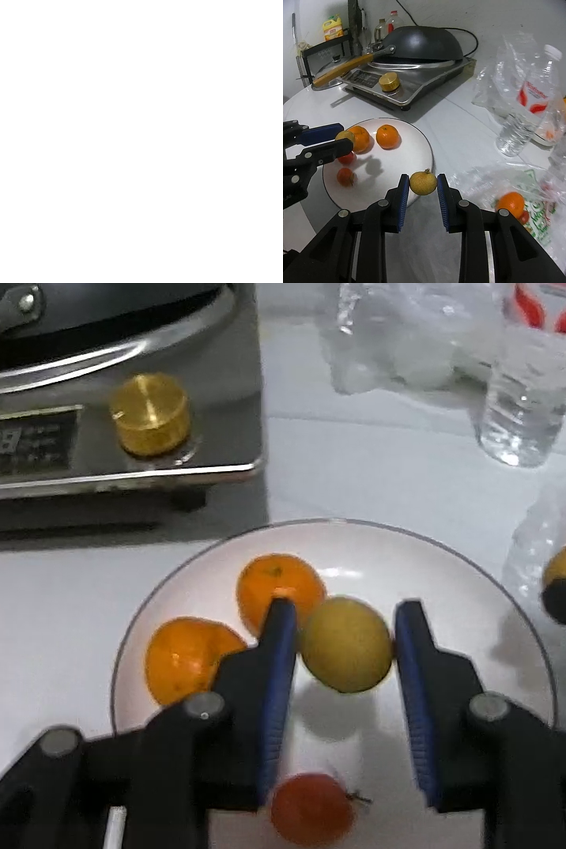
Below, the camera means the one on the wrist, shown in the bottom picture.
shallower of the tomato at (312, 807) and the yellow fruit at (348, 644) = yellow fruit
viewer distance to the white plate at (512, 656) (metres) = 0.195
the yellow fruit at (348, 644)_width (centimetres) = 2.6
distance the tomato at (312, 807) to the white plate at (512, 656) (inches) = 4.3
